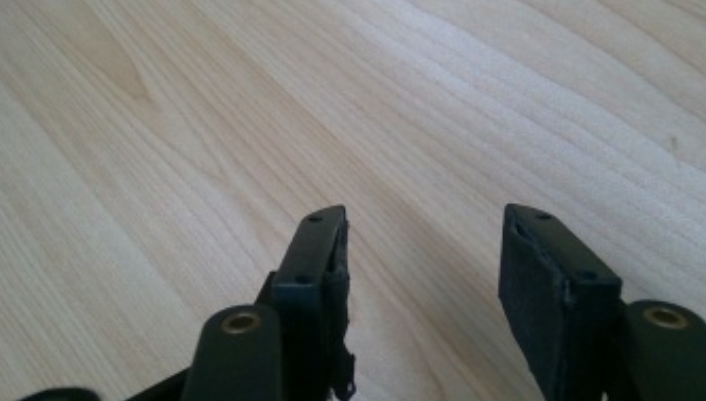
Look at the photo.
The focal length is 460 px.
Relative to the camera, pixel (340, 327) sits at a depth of 0.08 m.
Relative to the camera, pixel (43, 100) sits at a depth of 0.20 m.
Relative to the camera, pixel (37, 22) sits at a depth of 0.21 m.
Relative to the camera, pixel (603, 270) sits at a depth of 0.07 m.
